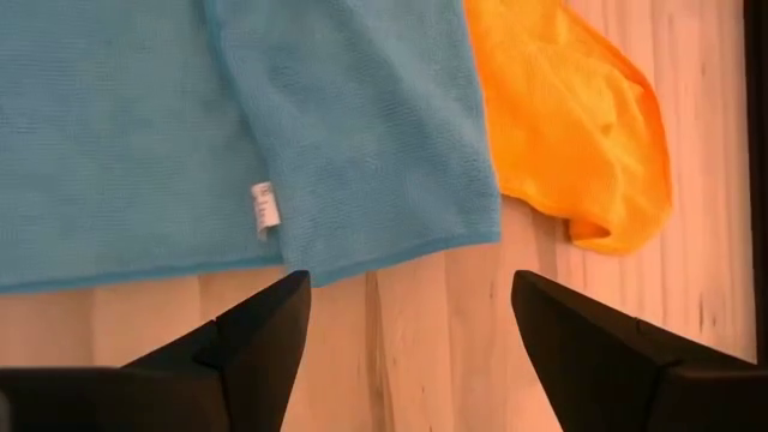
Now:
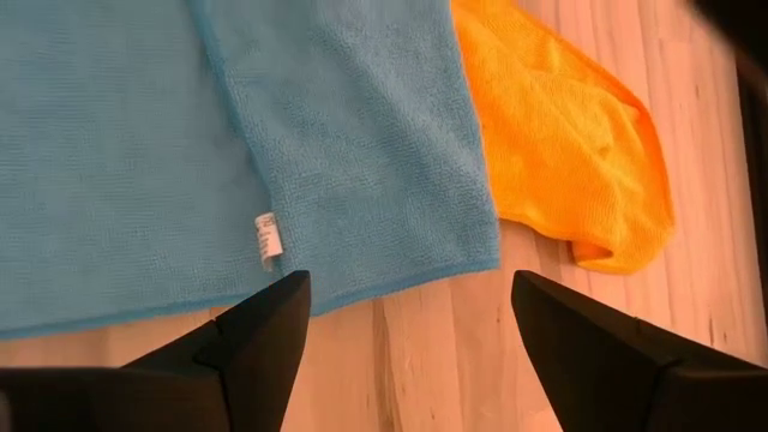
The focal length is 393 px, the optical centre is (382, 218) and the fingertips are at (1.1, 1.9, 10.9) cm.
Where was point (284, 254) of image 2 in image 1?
[281, 225]
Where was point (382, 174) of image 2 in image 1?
[382, 144]
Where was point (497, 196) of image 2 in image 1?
[498, 169]
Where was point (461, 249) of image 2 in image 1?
[460, 221]
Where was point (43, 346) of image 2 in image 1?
[27, 304]
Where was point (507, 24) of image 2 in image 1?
out of view
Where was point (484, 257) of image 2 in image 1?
[483, 230]
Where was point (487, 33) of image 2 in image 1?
[494, 1]
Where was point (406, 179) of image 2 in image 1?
[406, 149]
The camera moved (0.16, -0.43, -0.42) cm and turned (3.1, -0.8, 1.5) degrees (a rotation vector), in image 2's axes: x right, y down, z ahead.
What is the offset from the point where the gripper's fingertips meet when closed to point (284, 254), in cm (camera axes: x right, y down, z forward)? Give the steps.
Same point in image 1: (281, 225)
Lens distortion: small
With the camera's turn undone = (281, 225) rotated by (-3.1, 0.8, -1.5) degrees = (287, 249)
Shift in y = 249 − 254 = -5 px, too small to triangulate
Depth by eye ≈ 20.2 cm
Right of the camera = (x − centre x) × depth ÷ focal length = (284 − 382) × 20.2 ÷ 393 = -5.0 cm
Down from the camera = (y − centre y) × depth ÷ focal length = (254 − 218) × 20.2 ÷ 393 = 1.9 cm
From the fingertips = (right, down, depth) − fingertips = (-5.0, 1.9, 20.2) − (1.1, 1.9, 10.9) = (-6.1, 0.0, 9.3) cm
Between the fingers? no
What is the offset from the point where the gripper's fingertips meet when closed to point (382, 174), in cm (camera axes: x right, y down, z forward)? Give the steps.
Same point in image 1: (382, 144)
Lens distortion: small
With the camera's turn undone = (382, 144) rotated by (-3.1, 0.8, -1.5) degrees = (386, 166)
Shift in y = 166 − 174 = -8 px, too small to triangulate
Depth by eye ≈ 21.1 cm
Right of the camera = (x − centre x) × depth ÷ focal length = (382 − 382) × 21.1 ÷ 393 = 0.0 cm
Down from the camera = (y − centre y) × depth ÷ focal length = (174 − 218) × 21.1 ÷ 393 = -2.4 cm
From the fingertips = (right, down, depth) − fingertips = (0.0, -2.4, 21.1) − (1.1, 1.9, 10.9) = (-1.1, -4.3, 10.2) cm
Between the fingers? no
